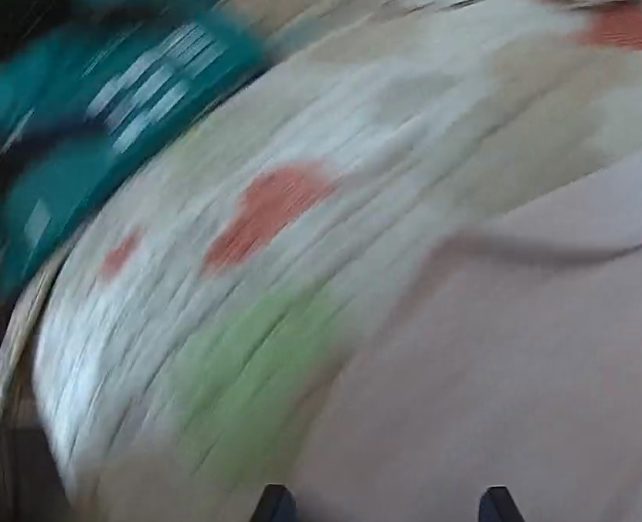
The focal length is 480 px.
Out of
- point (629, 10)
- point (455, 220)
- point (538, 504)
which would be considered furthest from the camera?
point (629, 10)

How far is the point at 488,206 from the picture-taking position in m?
0.257

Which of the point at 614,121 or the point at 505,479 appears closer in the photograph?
the point at 505,479

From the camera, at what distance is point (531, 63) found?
0.323 meters

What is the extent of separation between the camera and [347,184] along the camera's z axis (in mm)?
304

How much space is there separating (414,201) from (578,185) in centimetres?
9.6

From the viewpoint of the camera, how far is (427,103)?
33.6cm

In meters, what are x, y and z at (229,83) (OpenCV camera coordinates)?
(-0.087, -0.168, 0.417)

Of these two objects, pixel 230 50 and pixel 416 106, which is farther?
pixel 230 50

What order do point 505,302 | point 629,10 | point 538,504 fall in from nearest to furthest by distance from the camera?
point 538,504 → point 505,302 → point 629,10

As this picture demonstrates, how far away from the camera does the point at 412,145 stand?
31.1 cm

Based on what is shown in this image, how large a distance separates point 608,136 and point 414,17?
25.3 cm

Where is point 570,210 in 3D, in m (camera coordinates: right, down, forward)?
(0.130, -0.032, 0.228)

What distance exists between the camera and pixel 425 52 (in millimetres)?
379

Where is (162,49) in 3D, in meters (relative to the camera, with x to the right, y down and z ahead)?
(-0.161, -0.218, 0.427)

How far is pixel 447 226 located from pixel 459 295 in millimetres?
48

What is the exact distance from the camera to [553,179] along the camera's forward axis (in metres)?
0.253

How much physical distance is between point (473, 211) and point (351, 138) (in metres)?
0.118

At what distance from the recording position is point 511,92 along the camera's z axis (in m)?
0.310

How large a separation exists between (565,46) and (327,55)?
0.218 meters

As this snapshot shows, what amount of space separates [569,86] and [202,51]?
1.063 feet

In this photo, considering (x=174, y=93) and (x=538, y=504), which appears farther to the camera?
(x=174, y=93)

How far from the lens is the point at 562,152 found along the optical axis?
0.864 feet
